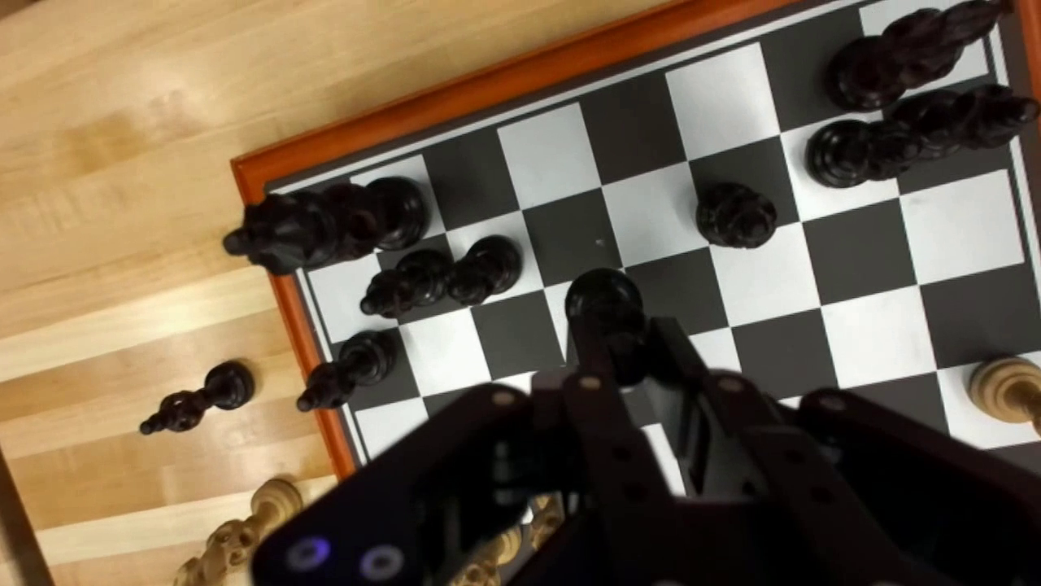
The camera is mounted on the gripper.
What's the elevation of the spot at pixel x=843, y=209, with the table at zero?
Measured up from the table, the spot at pixel x=843, y=209 is at 1.8 centimetres.
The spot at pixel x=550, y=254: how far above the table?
Measured up from the table, the spot at pixel x=550, y=254 is at 1.7 centimetres.
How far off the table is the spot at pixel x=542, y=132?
Relative to the table, the height of the spot at pixel x=542, y=132 is 1.7 centimetres.
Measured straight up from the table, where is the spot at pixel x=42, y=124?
The spot at pixel x=42, y=124 is 0.0 centimetres above the table.
